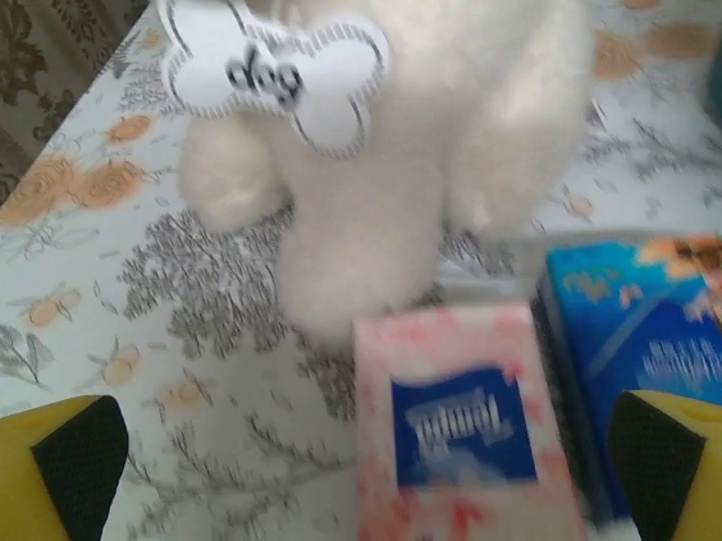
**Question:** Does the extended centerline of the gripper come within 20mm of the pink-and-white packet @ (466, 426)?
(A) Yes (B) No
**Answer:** B

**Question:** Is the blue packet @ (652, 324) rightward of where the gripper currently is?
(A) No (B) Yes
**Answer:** B

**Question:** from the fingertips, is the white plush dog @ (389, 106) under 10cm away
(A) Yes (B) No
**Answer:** A

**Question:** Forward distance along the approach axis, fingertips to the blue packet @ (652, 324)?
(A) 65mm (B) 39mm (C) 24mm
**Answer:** B

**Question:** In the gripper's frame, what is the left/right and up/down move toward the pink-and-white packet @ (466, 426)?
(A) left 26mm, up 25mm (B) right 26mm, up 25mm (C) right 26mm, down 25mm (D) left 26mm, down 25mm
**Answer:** C

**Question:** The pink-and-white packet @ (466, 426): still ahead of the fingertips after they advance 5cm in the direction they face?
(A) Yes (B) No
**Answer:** B

